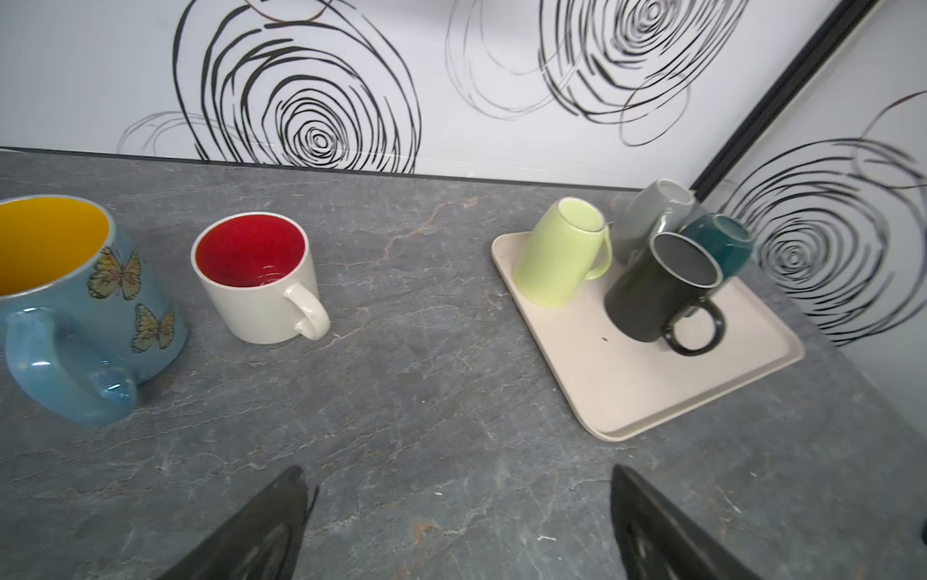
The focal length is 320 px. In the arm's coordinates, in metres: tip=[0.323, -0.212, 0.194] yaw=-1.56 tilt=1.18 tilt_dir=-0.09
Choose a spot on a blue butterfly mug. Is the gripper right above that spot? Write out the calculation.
Blue butterfly mug: at (91, 325)
Spot straight below the gripper: (402, 540)
Error right in the picture ~ -0.213 m
Error up in the picture ~ 0.096 m
Picture right, in the arm's axes = (cos(yaw), sin(yaw)) = (cos(-1.56), sin(-1.56)) = (0.011, -1.000)
Picture up, in the arm's axes = (-sin(yaw), cos(yaw)) = (1.000, 0.011)
Move = error right * picture right + error up * picture up = -0.213 * (0.011, -1.000) + 0.096 * (1.000, 0.011) = (0.094, 0.214) m
Goal = tip + move = (0.323, -0.212) + (0.094, 0.214) = (0.417, 0.002) m
Length of the move = sqrt(0.094**2 + 0.214**2) = 0.234 m
Lined up (within 0.02 m)? 0.234 >= 0.02, so no
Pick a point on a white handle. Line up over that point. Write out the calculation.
White handle: at (314, 325)
Spot straight below the gripper: (402, 540)
Error right in the picture ~ -0.093 m
Error up in the picture ~ 0.134 m
Picture right, in the arm's axes = (cos(yaw), sin(yaw)) = (cos(-1.56), sin(-1.56)) = (0.011, -1.000)
Picture up, in the arm's axes = (-sin(yaw), cos(yaw)) = (1.000, 0.011)
Move = error right * picture right + error up * picture up = -0.093 * (0.011, -1.000) + 0.134 * (1.000, 0.011) = (0.133, 0.094) m
Goal = tip + move = (0.323, -0.212) + (0.133, 0.094) = (0.456, -0.118) m
Length of the move = sqrt(0.133**2 + 0.094**2) = 0.163 m
Lined up already (within 0.02 m)? 0.163 >= 0.02, so no
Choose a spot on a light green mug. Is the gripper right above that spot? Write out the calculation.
Light green mug: at (568, 238)
Spot straight below the gripper: (402, 540)
Error right in the picture ~ 0.138 m
Error up in the picture ~ 0.236 m
Picture right, in the arm's axes = (cos(yaw), sin(yaw)) = (cos(-1.56), sin(-1.56)) = (0.011, -1.000)
Picture up, in the arm's axes = (-sin(yaw), cos(yaw)) = (1.000, 0.011)
Move = error right * picture right + error up * picture up = 0.138 * (0.011, -1.000) + 0.236 * (1.000, 0.011) = (0.238, -0.135) m
Goal = tip + move = (0.323, -0.212) + (0.238, -0.135) = (0.561, -0.347) m
Length of the move = sqrt(0.238**2 + (-0.135)**2) = 0.274 m
Lined up (within 0.02 m)? 0.274 >= 0.02, so no
